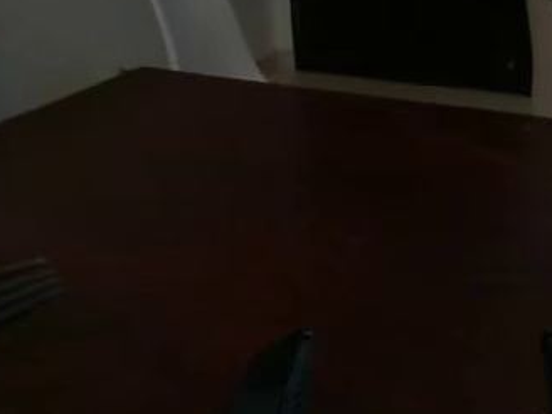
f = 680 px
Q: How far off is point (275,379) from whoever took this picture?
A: That's 0.087 metres.
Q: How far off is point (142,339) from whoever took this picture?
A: That's 0.281 metres.
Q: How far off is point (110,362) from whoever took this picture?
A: That's 0.269 metres.
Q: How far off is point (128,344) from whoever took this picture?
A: That's 0.279 metres.
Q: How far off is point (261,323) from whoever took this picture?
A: That's 0.284 metres.
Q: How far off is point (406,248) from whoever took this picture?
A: That's 0.334 metres.
